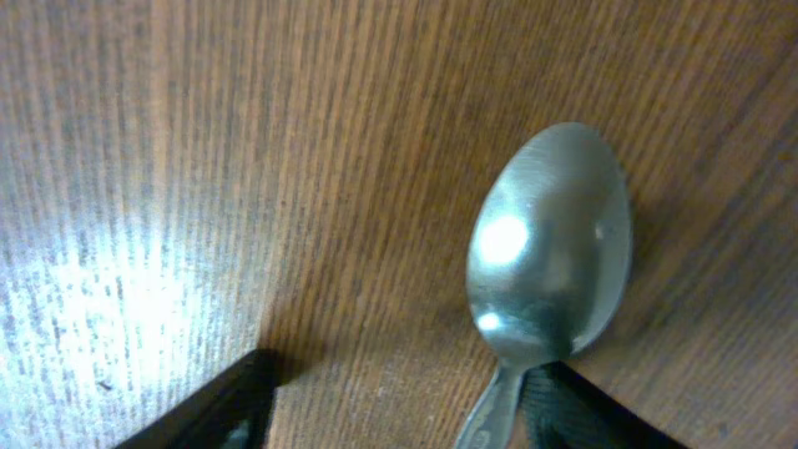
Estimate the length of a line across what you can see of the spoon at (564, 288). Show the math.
Physical span ≈ 3.1 cm
Endpoints: (467, 282), (621, 292)
Span in the image = √((621 − 467)² + (292 − 282)²) = 154 px
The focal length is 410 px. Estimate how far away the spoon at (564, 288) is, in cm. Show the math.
Distance = focal length × physical span / span in the image = 410 × 3.1 / 154 = 8.3 cm
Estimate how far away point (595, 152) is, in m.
0.075
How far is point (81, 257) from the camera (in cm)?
8.3
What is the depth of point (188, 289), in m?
0.087
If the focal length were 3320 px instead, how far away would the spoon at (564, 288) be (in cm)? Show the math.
Distance = focal length × physical span / span in the image = 3320 × 3.1 / 154 = 66.8 cm
